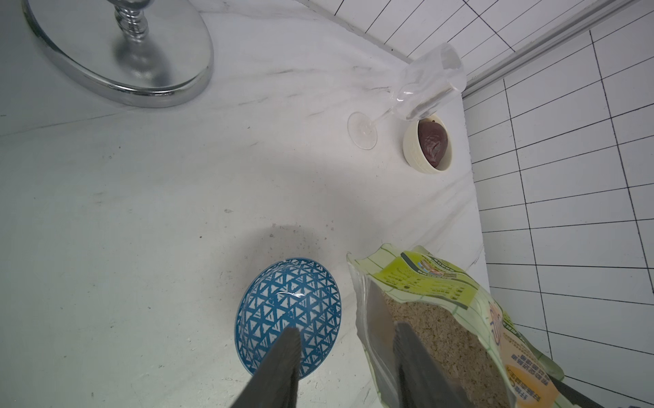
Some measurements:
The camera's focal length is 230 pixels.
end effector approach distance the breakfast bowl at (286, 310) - 11 centimeters
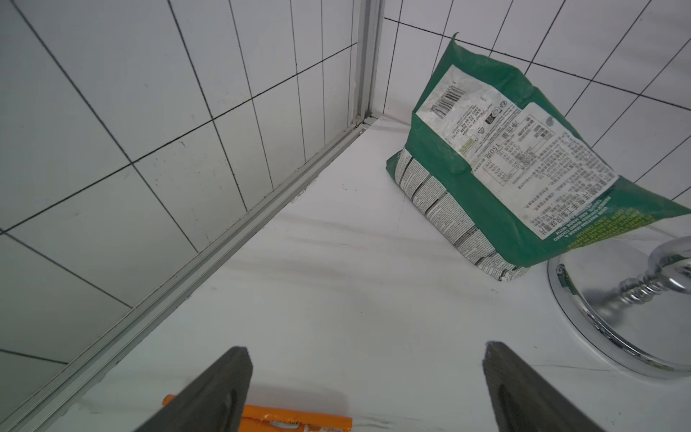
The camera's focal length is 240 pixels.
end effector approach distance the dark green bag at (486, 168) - 18 centimeters
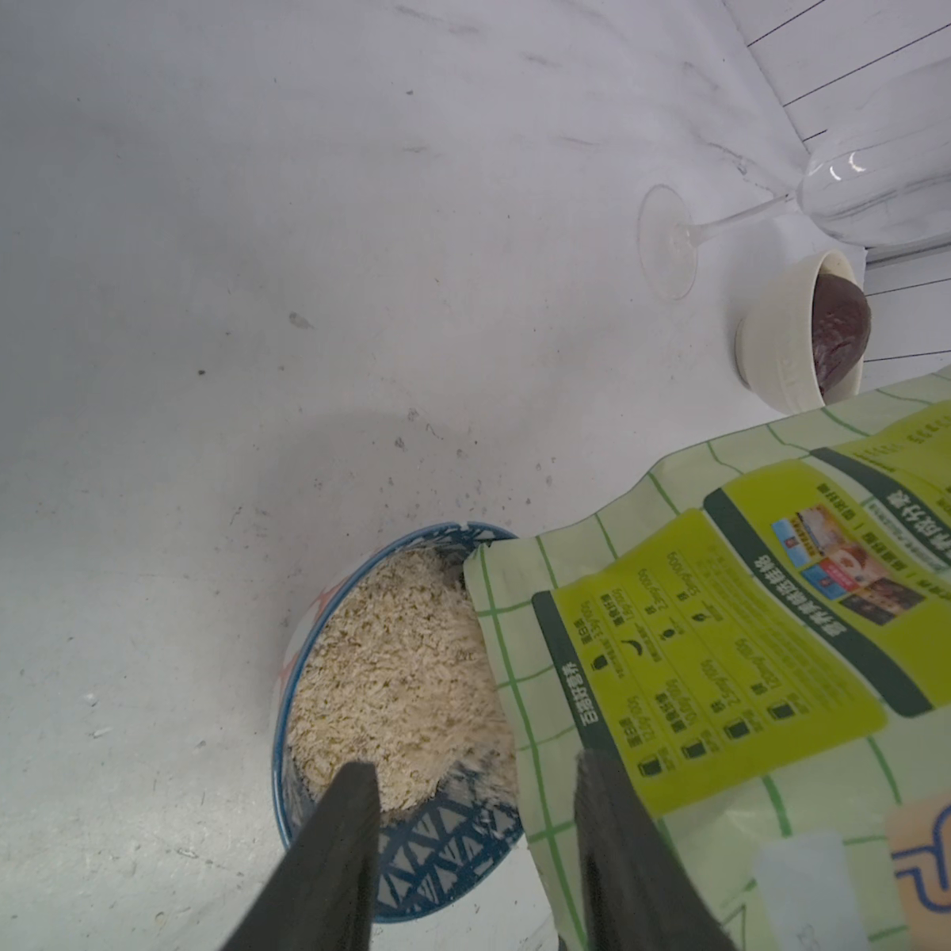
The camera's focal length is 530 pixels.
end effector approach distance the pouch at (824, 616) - 4 centimeters
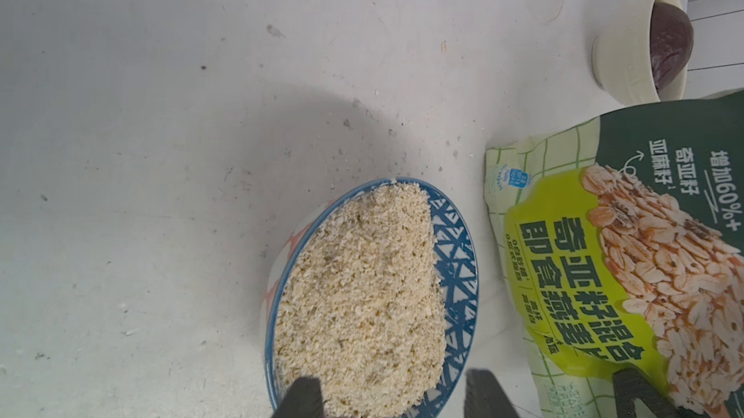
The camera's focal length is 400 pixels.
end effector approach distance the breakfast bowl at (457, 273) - 11 centimeters
